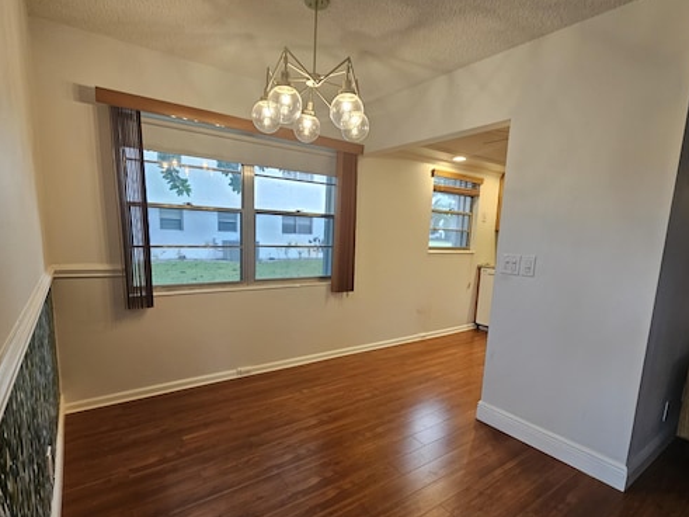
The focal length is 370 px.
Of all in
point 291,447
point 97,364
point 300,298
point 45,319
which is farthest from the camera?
point 300,298

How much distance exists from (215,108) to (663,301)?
3.18 meters

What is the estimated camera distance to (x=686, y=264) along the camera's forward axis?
2074 mm

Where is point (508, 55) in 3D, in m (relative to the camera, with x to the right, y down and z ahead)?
(1.05, -1.29, 2.48)

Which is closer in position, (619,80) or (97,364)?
(619,80)

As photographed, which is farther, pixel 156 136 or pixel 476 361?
pixel 476 361

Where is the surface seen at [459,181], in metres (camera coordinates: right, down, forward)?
(1.53, -0.99, 5.01)

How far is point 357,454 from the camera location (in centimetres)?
216

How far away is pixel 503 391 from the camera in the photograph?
2518 mm

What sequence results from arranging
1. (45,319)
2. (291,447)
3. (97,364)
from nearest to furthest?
1. (45,319)
2. (291,447)
3. (97,364)

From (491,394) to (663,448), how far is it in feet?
3.49

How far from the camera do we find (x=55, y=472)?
170 centimetres

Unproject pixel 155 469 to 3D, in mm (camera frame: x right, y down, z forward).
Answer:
(-1050, 1178, 1944)

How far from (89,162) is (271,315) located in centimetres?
180

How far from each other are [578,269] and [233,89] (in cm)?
277

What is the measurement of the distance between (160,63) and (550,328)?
3.18m

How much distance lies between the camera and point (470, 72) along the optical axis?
8.87 feet

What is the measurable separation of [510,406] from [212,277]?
2.51 metres

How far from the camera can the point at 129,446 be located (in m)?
2.15

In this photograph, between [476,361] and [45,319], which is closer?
[45,319]

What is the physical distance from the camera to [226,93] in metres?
2.98

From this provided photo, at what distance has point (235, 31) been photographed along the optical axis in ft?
7.84

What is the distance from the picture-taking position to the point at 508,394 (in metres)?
2.48
